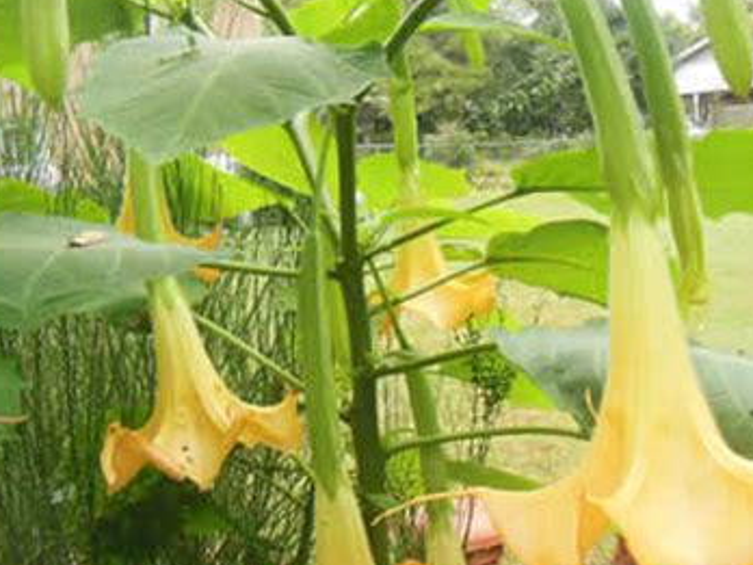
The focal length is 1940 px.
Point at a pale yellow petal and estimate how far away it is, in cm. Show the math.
Location: (191, 410)
Opposite edges: (172, 282), (204, 488)
Size in the image = √((204 − 172)² + (488 − 282)²) = 208 px
True size ≈ 12.0 cm
Distance from the camera = focal length × true size ÷ size in the image = 1940 × 12.0 ÷ 208 = 111.9 cm
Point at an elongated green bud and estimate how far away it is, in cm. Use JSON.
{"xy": [665, 122], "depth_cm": 89.1}
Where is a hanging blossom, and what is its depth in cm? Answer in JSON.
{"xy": [665, 455], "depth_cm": 84.5}
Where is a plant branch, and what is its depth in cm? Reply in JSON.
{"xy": [360, 338], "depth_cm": 117.0}
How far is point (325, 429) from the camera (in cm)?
99.8
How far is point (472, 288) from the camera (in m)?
1.30
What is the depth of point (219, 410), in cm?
112.7
